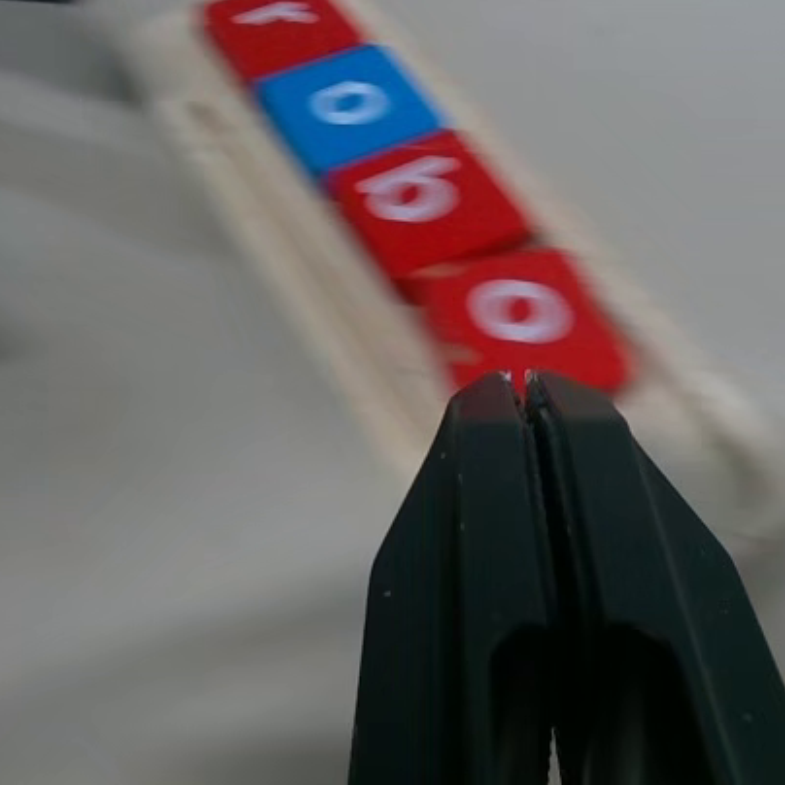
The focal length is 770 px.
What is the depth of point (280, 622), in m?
0.11
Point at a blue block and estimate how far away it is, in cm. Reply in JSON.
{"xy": [346, 105], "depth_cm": 15.2}
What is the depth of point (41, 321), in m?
0.14
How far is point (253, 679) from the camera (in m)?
0.11
